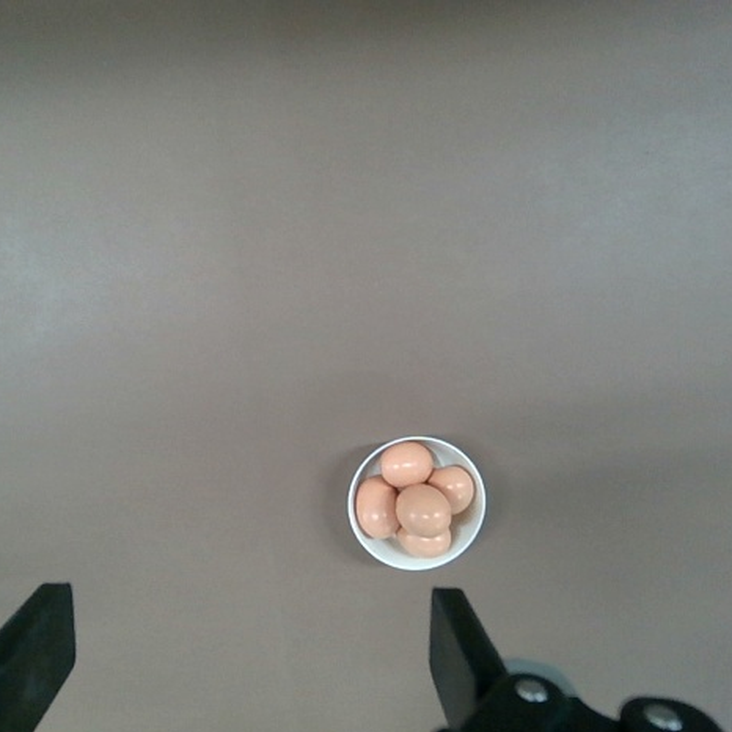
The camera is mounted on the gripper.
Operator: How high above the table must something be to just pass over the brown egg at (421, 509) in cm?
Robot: 7.6
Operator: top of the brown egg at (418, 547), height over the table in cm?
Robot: 5.9
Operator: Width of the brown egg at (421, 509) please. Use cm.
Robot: 4.3
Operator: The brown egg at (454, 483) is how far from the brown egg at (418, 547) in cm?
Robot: 6.3
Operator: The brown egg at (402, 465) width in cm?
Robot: 4.6
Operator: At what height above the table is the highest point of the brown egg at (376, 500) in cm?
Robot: 5.2
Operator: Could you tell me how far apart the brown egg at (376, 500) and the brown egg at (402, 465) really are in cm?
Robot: 3.8
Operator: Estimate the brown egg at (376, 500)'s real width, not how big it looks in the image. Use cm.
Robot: 3.4
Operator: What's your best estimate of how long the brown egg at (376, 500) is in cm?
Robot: 5.2
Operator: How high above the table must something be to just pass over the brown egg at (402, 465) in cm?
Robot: 4.9
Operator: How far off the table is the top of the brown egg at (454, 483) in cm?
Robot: 4.7
